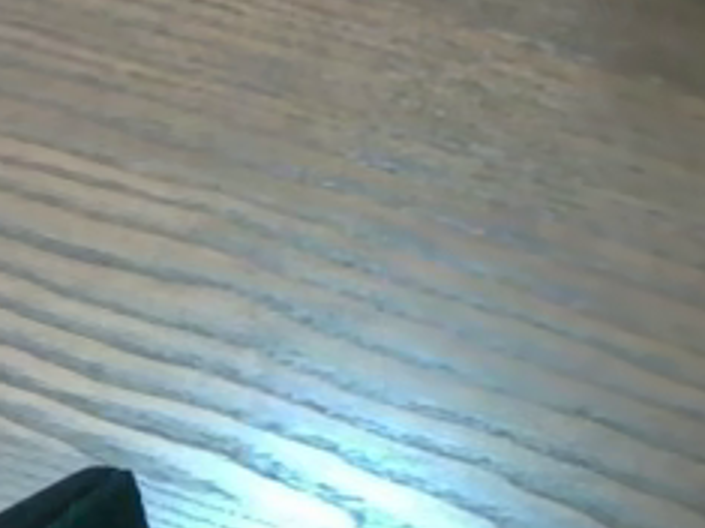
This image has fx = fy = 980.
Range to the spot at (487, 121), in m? 0.272 meters
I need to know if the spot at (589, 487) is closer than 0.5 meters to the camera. yes
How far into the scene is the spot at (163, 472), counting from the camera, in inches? 11.7 inches
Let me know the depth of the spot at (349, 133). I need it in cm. 28.1 centimeters
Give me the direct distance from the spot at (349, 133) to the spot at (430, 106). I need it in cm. 2.4 centimeters
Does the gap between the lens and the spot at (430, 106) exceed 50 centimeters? no
